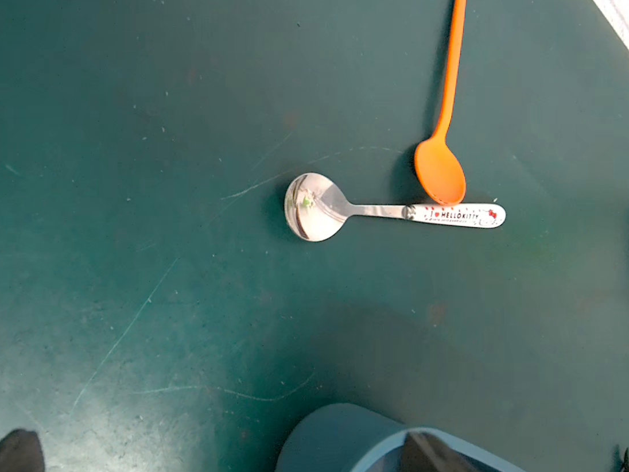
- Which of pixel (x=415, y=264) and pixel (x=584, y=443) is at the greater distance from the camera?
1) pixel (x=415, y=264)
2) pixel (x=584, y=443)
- 2
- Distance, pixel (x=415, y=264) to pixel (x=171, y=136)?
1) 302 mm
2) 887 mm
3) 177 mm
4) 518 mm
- 3
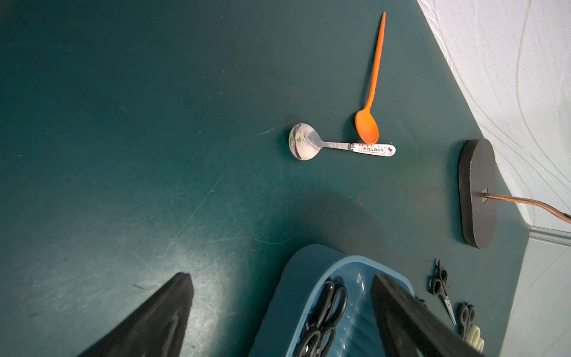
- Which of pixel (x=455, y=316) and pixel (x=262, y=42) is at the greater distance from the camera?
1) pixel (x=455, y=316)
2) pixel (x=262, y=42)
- 1
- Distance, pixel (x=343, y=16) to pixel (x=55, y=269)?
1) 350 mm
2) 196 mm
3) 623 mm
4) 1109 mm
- 1
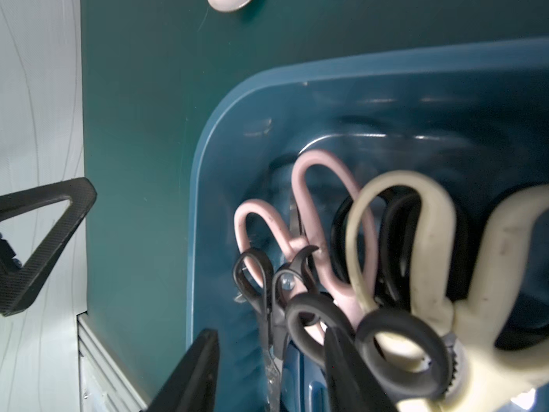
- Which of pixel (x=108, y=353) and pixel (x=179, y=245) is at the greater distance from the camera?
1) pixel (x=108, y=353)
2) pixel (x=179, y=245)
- 1
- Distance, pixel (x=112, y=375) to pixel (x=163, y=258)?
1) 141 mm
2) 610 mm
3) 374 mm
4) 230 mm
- 4
